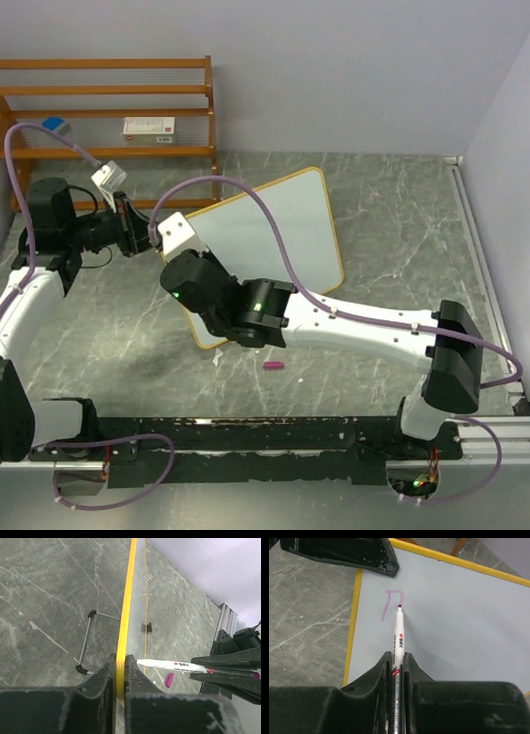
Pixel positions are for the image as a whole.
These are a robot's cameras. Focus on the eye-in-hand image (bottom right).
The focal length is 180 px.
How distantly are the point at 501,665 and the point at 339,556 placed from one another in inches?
10.61

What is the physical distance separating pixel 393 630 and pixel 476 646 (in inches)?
4.67

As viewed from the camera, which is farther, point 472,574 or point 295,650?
point 295,650

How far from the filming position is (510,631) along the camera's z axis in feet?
0.733

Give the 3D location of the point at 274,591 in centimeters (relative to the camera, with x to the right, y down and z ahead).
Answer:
(-24.5, -8.7, 35.1)

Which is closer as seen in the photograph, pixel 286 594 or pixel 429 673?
pixel 429 673

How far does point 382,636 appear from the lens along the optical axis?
219 millimetres

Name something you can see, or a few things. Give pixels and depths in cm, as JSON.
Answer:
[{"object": "marker", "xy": [399, 631], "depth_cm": 16.3}, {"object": "whiteboard", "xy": [475, 619], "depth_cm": 20.8}, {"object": "purple stroke", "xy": [386, 605], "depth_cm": 19.0}]

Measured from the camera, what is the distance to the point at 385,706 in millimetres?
101

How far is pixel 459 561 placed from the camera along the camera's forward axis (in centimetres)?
16.2

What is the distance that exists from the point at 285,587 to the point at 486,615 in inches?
14.58

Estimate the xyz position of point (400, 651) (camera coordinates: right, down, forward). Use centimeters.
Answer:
(0.1, 1.2, 14.7)

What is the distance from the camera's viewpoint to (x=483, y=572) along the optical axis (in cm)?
17.0

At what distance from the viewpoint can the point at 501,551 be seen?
52.7 centimetres

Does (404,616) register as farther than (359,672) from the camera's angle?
No

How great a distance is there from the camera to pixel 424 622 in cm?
20.7

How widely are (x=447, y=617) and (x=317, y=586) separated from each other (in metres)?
0.296

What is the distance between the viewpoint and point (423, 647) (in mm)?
235
